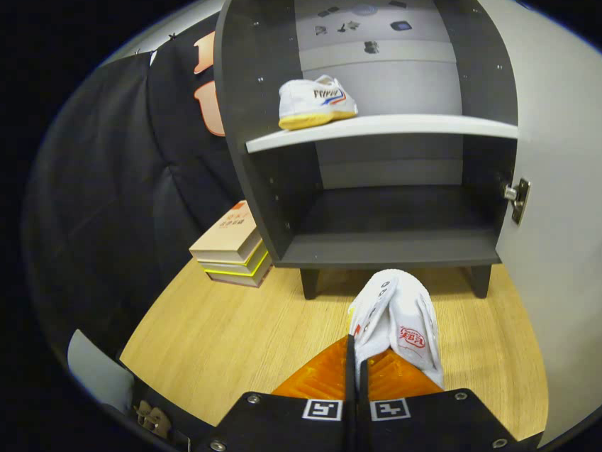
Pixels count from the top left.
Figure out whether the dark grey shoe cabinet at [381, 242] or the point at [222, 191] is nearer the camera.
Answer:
the dark grey shoe cabinet at [381, 242]
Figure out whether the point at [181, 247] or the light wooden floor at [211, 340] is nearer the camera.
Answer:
the light wooden floor at [211, 340]
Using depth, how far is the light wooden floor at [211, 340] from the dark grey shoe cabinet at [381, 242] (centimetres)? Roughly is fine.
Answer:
about 37 centimetres
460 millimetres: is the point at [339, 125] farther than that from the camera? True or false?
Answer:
false
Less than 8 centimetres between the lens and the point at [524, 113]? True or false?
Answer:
false
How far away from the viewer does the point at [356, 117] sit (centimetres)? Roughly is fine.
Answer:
about 35 centimetres
